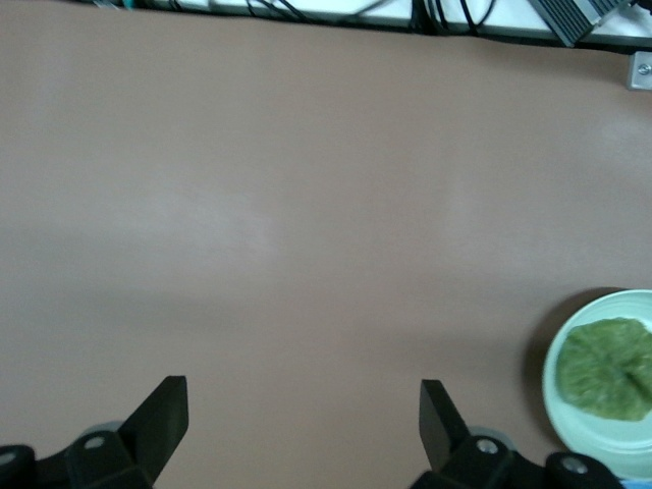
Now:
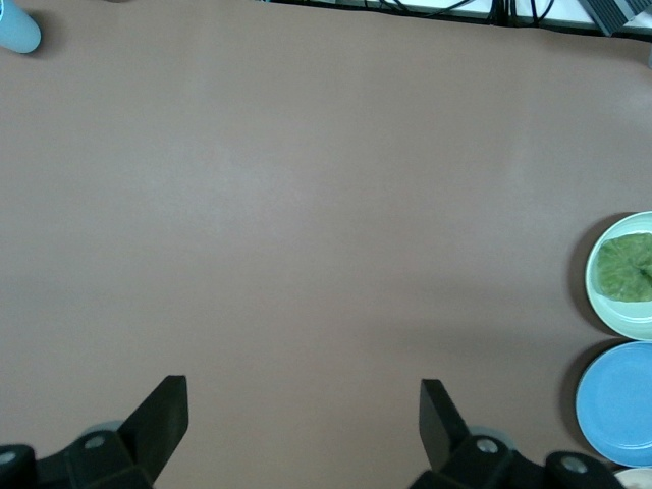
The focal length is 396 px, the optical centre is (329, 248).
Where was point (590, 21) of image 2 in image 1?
[544, 28]
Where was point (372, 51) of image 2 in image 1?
[256, 69]
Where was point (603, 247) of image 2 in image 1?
[570, 336]
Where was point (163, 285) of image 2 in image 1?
out of view
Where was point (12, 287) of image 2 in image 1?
out of view
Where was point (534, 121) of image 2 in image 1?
[472, 160]
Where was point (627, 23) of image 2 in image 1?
[594, 30]
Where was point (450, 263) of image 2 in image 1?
[356, 352]
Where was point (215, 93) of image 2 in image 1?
[58, 123]
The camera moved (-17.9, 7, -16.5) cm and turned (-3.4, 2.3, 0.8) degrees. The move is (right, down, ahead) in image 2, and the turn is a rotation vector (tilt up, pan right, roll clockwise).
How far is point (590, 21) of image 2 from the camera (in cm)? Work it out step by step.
Match in image 1: (544, 28)
Lens distortion: small
With the camera's turn undone = (544, 28) rotated by (3.4, -2.3, -0.8) degrees = (528, -2)
Shift in x = 528 - 590 = -62 px
Pixels from centre = 528 - 329 = 199 px
Depth = (focal length * move right - pixels from centre * move ahead) / shift = (396 * (-17.9) - 199 * (-16.5)) / (-62) = (-7088.4 - (-3283.5)) / (-62) = -3804.9 / (-62) = 61.4 cm
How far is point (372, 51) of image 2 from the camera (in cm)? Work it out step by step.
Match in image 1: (256, 69)
Lens distortion: small
With the camera's turn undone = (256, 69) rotated by (3.4, -2.3, -0.8) degrees = (234, 39)
Shift in x = 234 - 372 = -138 px
Pixels from centre = 234 - 329 = -95 px
Depth = (focal length * move right - pixels from centre * move ahead) / shift = (396 * (-17.9) - (-95) * (-16.5)) / (-138) = (-7088.4 - 1567.5) / (-138) = -8655.9 / (-138) = 62.7 cm
